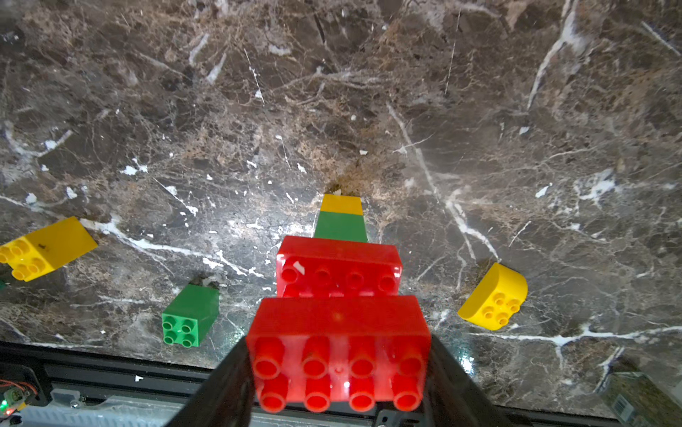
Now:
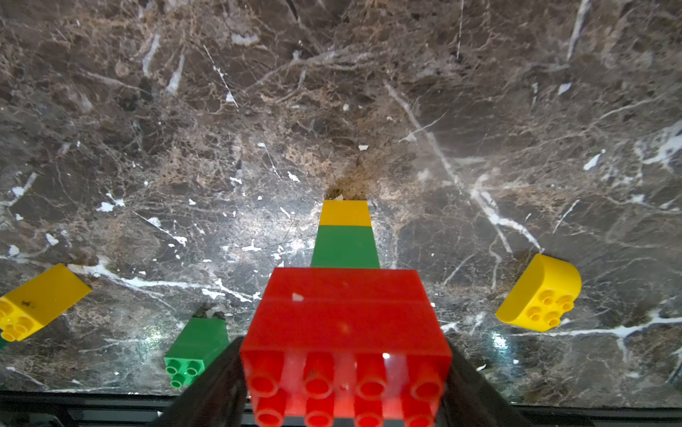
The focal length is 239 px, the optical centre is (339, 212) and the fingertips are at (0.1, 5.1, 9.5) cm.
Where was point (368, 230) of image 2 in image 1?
[362, 219]
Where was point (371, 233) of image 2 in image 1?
[363, 224]
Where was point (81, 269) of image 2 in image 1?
[92, 224]
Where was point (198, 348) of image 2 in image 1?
[190, 314]
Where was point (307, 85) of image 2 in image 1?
[324, 95]
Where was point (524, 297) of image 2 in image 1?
[482, 298]
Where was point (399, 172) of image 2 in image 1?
[389, 177]
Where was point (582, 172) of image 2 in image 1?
[534, 198]
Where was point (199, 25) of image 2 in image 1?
[243, 33]
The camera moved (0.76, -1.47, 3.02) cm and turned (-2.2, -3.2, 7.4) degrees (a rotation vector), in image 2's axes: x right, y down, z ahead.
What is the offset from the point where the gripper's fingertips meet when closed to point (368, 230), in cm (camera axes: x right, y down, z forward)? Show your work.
In image 1: (362, 219)
Lens distortion: small, but non-square pixels can throw off triangulation
Estimated depth ≈ 13.7 cm
Right of the camera = (x - centre x) × depth / focal length = (368 - 339) × 13.7 / 239 = 1.7 cm
Down from the camera = (y - centre y) × depth / focal length = (230 - 212) × 13.7 / 239 = 1.0 cm
From the fingertips = (right, down, depth) - fingertips = (1.7, 1.0, 13.7) - (0.1, 5.1, 9.5) = (1.6, -4.1, 4.2) cm
Would closing now pinch that exact spot? no
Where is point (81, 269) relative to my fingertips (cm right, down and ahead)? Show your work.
In image 1: (92, 224)
Lens distortion: small
Without the rotation = (92, 224) rotated by (2.2, 3.2, -7.4) degrees = (122, 244)
Disparity in x = 122 - 81 = 41 px
Pixels from centre = 122 - 339 = -217 px
Depth = (focal length × move right - pixels from centre × move ahead) / disparity = (239 × 0.76 - (-217) × 3.02) / 41 = (181.64 - (-655.34)) / 41 = 836.98 / 41 = 20.4 cm
Right of the camera ≈ -22.2 cm
Down from the camera ≈ 4.6 cm
From the fingertips = (right, down, depth) - fingertips = (-22.2, 4.6, 20.4) - (0.1, 5.1, 9.5) = (-22.3, -0.5, 10.9) cm
Would closing now pinch that exact spot? no
